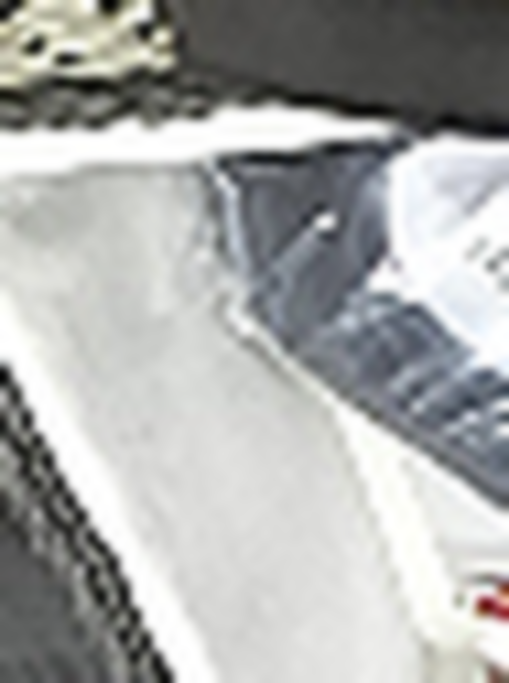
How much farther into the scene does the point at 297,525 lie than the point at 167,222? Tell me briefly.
The gap is 7.0 centimeters.
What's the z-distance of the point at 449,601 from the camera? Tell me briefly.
The depth is 41.7 centimeters.
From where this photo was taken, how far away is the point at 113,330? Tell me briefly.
24.7 centimeters or so.
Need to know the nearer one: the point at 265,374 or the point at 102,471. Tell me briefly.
The point at 102,471 sits closer.
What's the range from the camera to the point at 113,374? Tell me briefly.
24.8 centimeters from the camera.
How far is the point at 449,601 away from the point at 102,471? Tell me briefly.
Close to 22.1 centimeters.
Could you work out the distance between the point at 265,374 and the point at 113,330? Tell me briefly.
That's roughly 7.9 centimeters.
